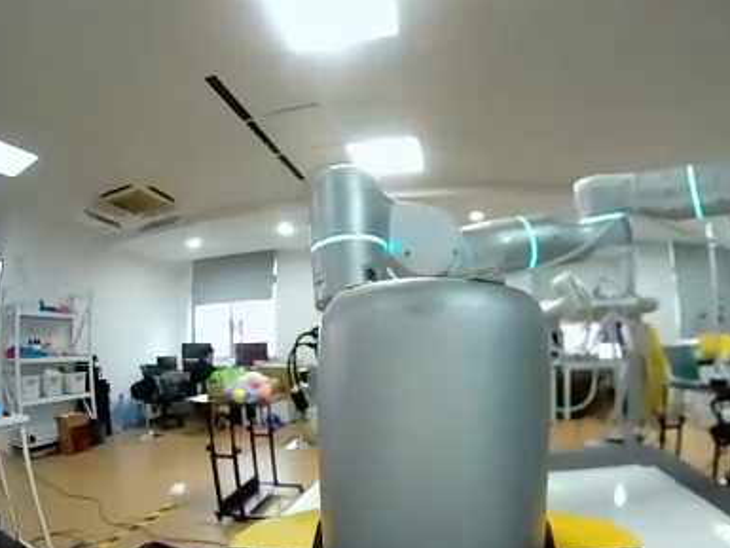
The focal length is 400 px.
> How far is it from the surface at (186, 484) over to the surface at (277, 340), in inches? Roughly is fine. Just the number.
105
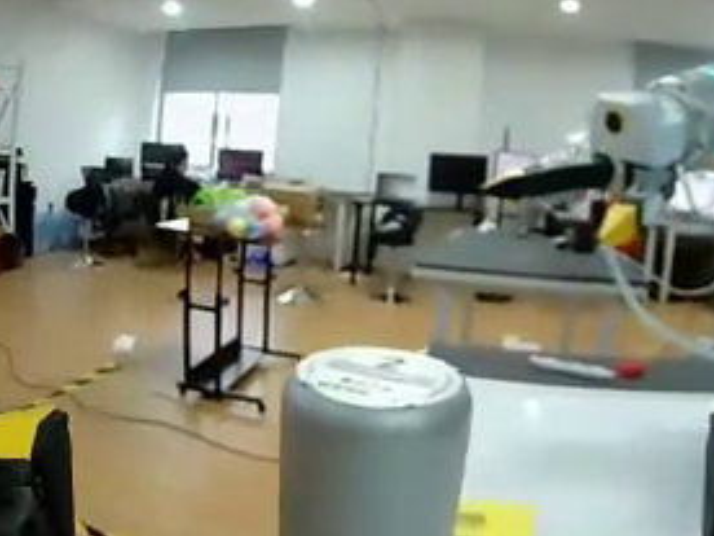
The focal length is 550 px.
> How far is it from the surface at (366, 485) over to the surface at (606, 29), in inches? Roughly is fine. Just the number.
202
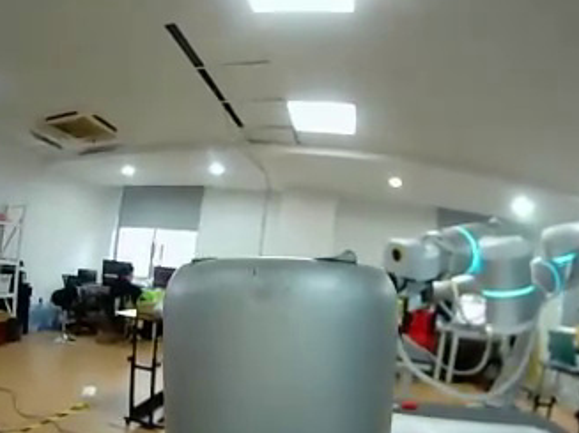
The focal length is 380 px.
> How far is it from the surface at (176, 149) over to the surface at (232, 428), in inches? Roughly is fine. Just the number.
184
